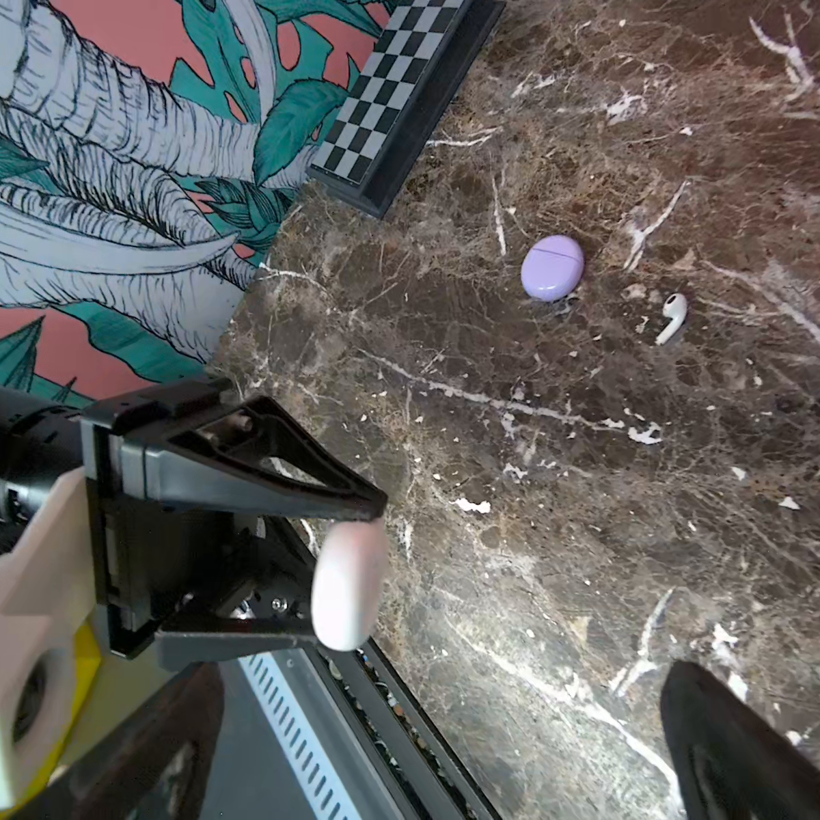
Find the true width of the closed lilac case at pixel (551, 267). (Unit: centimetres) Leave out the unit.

4.8

